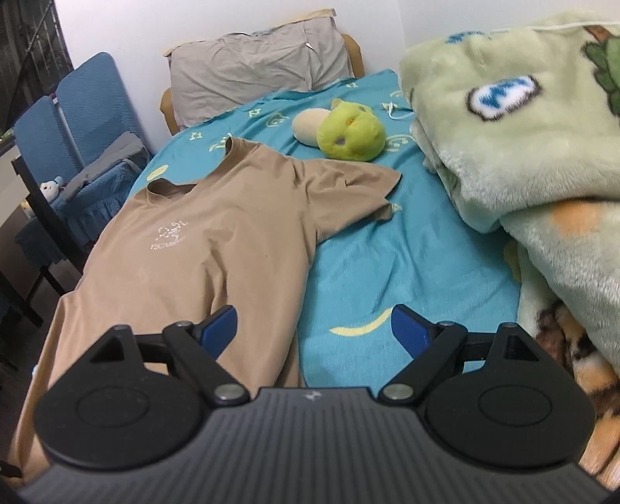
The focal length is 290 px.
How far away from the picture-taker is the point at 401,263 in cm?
29.0

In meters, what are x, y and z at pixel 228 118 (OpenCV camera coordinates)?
(-0.260, -0.377, 0.783)

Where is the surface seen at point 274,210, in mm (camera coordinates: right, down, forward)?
(-51, -42, 358)

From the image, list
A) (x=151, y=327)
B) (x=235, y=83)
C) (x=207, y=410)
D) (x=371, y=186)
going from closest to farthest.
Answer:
(x=207, y=410)
(x=151, y=327)
(x=371, y=186)
(x=235, y=83)

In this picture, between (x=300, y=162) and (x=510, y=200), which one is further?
(x=300, y=162)

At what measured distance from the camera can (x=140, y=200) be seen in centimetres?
47.0

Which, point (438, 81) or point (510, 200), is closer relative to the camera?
point (510, 200)

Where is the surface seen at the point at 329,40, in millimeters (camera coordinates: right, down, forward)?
(52, -722, 835)

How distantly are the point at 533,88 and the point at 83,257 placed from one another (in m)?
1.180

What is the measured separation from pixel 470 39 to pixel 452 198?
7.30 inches

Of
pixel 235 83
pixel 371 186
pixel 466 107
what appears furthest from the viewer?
pixel 235 83

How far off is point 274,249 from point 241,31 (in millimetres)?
1087

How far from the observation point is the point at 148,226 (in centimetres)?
40.9

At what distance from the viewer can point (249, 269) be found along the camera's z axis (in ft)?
0.958

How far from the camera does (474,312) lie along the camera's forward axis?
0.224 metres

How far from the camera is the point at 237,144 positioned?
0.458m

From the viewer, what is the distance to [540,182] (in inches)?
5.07

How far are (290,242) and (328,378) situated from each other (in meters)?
0.154

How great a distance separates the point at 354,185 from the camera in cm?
40.6

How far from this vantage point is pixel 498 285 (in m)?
0.235

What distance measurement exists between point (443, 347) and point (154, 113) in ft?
4.369

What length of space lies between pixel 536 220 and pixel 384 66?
125.7 cm

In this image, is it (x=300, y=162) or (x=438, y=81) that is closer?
(x=438, y=81)
